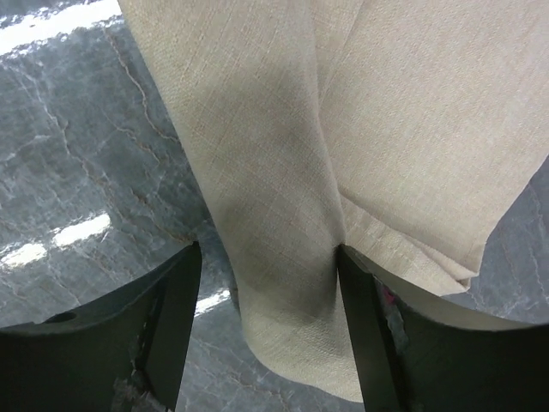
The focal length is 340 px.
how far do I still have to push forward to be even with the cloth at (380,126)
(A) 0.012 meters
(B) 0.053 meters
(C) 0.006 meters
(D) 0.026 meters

(B) 0.053 meters

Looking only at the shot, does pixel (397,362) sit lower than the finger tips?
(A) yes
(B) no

(A) yes

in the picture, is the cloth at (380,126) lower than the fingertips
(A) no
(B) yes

(A) no

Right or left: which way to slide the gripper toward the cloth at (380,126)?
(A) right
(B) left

(A) right

